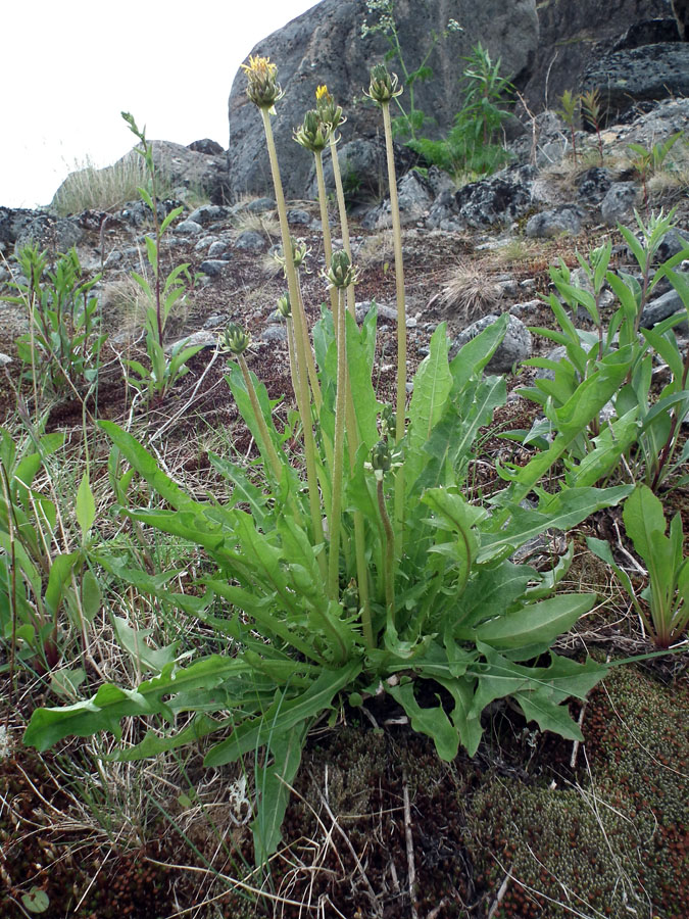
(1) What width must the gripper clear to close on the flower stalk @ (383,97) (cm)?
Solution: 0.4 centimetres
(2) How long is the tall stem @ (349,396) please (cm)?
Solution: 28.3 centimetres
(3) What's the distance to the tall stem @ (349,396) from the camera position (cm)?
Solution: 37.8 centimetres
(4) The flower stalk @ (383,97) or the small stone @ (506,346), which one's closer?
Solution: The flower stalk
